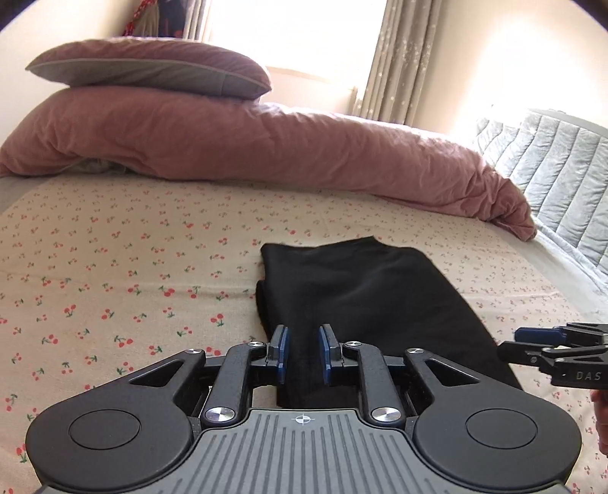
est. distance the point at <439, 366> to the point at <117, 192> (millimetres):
547
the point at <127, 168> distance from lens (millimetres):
517
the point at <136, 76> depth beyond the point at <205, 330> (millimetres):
237
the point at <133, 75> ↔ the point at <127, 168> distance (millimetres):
242
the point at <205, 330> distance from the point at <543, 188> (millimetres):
1528
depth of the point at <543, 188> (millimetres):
989
